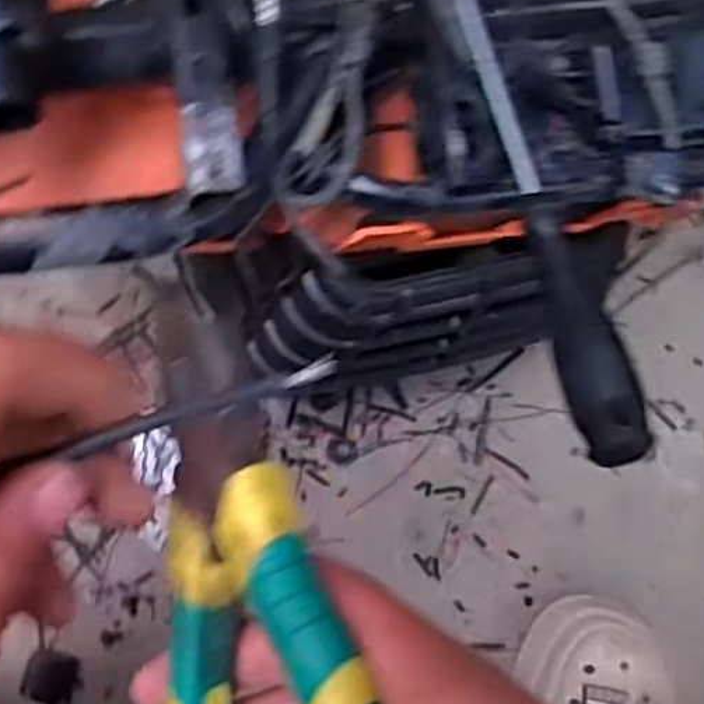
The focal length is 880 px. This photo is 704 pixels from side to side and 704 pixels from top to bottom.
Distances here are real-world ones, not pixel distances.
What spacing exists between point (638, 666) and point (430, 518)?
188mm

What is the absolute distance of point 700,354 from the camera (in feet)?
2.637

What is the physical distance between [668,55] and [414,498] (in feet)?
1.298

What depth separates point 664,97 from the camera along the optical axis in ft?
1.517

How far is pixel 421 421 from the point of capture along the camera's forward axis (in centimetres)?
74.4

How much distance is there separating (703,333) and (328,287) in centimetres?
41.6

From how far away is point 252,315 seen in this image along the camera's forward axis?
1.948 feet

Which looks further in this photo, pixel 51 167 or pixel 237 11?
pixel 51 167

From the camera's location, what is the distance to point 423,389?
0.744 metres

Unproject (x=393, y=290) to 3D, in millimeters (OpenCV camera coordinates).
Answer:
(21, -35, 520)

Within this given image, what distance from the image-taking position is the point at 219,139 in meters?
0.400

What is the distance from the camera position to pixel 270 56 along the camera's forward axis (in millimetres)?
418

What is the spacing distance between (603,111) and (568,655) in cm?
43.4

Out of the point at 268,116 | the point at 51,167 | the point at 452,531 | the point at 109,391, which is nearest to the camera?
the point at 109,391

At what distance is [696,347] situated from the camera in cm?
80.0

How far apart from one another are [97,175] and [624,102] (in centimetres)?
27.2

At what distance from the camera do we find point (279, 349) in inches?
22.82

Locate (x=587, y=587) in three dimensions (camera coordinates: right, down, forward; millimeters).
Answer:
(189, 196, 772)

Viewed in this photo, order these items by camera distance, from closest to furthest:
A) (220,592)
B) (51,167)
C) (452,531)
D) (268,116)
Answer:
1. (220,592)
2. (268,116)
3. (51,167)
4. (452,531)

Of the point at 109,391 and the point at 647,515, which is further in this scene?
the point at 647,515

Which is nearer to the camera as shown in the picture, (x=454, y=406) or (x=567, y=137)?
(x=567, y=137)

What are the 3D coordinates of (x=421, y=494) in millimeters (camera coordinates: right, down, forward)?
(54, 118, 744)

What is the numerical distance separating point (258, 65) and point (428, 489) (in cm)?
42.2
